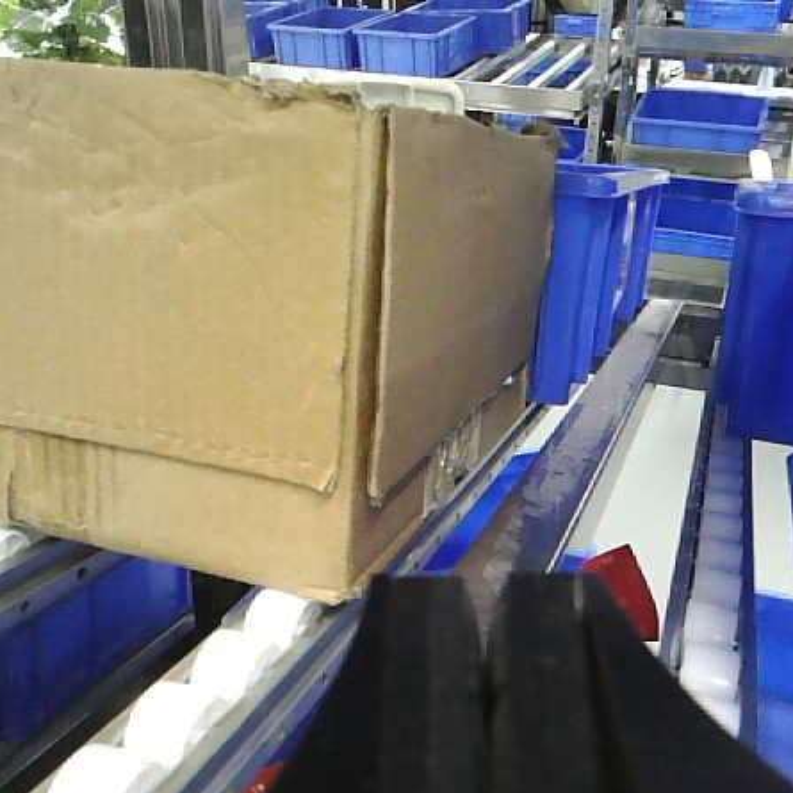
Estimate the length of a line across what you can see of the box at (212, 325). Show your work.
True span ≈ 19.7 cm
Endpoints: (185, 564), (240, 78)
Span in the image = √((240 − 185)² + (564 − 78)²) = 489 px
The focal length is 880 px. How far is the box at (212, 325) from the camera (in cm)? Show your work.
Distance = focal length × true span ÷ span in the image = 880 × 19.7 ÷ 489 = 35.5 cm
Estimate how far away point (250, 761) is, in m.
0.314
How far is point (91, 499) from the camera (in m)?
0.372
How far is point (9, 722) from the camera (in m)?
0.868
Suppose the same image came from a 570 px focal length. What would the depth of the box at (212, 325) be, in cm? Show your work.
Distance = focal length × true span ÷ span in the image = 570 × 19.7 ÷ 489 = 23.0 cm
